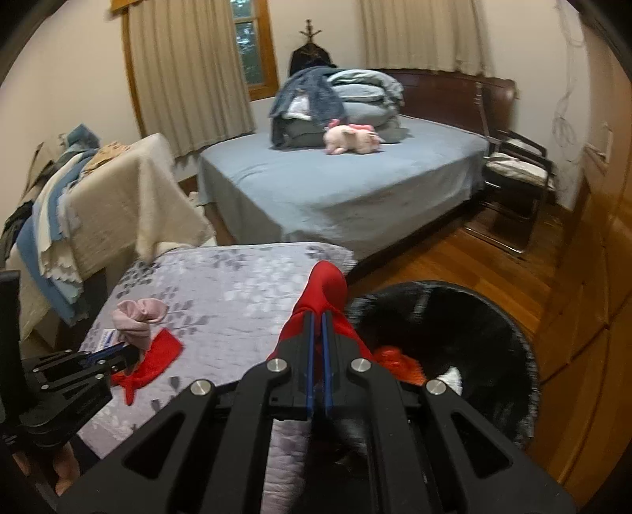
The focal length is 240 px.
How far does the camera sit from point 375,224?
955 mm

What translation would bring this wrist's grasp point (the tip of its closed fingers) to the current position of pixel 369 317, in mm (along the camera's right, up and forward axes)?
(79, -52, 228)

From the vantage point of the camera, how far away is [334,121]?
1.18 m

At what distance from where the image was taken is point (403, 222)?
41.25 inches

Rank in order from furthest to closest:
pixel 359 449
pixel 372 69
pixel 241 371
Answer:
pixel 372 69 > pixel 241 371 > pixel 359 449

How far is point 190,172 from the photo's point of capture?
2.32 m

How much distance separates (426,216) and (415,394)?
1.21 metres

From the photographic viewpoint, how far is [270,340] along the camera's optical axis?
1.213 ft

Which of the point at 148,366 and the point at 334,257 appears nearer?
the point at 148,366

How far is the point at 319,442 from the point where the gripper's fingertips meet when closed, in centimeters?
24.6

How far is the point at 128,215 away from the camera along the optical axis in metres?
0.56

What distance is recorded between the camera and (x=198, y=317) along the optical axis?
42.2 cm

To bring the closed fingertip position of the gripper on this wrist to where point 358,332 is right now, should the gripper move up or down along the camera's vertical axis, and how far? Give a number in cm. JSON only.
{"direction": "down", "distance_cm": 7.0}

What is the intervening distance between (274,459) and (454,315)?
0.37 m

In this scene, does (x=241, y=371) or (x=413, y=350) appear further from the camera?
(x=413, y=350)

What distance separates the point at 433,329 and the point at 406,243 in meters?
0.95

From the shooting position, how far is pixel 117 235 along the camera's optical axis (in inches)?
21.80

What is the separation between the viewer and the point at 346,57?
2.23m

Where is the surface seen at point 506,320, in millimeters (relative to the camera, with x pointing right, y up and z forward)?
(325, -104, 312)

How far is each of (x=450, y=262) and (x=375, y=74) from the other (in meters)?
1.15

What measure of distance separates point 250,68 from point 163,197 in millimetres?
2493

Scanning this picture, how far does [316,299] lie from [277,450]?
0.25 m

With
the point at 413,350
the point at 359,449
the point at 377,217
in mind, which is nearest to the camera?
the point at 359,449

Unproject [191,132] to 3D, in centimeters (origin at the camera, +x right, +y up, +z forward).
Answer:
(-130.3, 131.6, 202.2)

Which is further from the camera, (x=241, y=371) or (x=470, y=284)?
(x=470, y=284)

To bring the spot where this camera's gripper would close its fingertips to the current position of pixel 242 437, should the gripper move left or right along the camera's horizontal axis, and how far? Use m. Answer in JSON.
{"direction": "left", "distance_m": 0.020}

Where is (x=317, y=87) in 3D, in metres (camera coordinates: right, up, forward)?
(0.003, 1.029, 1.185)
